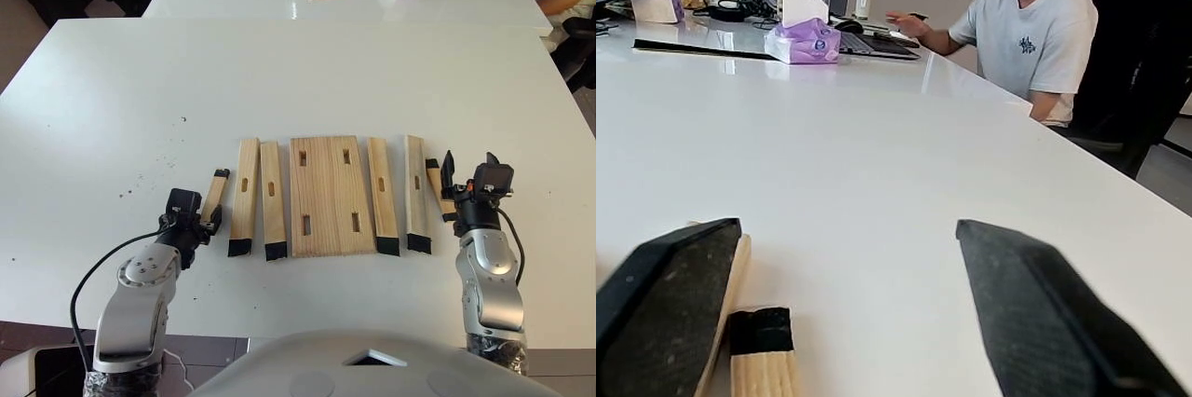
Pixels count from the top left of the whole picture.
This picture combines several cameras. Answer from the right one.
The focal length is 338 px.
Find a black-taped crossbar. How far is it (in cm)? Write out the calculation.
Pixel: (764, 396)
Edge pixels: (731, 384), (797, 382)
Apparent size = √((797 − 731)² + (384 − 382)²) = 66 px
True size ≈ 2.2 cm
Depth = focal length × true size / apparent size = 338 × 2.2 / 66 = 11.3 cm
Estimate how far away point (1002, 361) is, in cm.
7.6
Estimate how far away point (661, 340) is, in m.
0.064
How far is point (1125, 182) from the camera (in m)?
0.350
